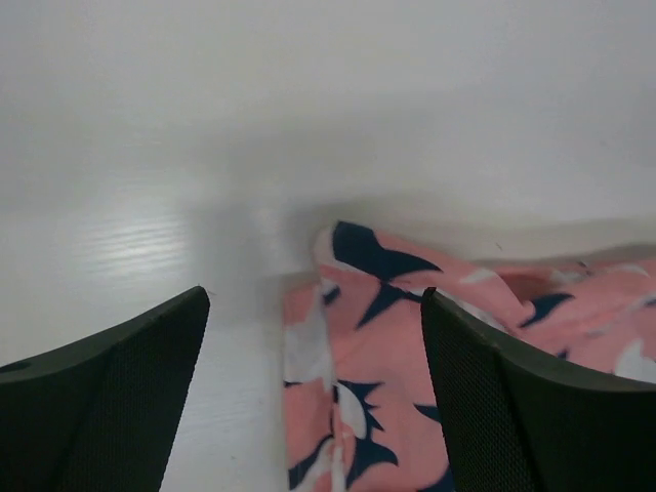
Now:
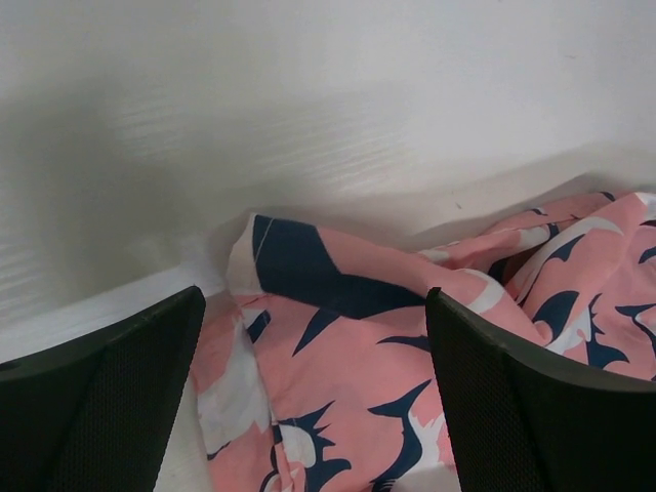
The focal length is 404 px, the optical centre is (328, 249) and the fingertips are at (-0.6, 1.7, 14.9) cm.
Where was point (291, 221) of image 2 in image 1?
[360, 226]
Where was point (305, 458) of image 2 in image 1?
[356, 427]
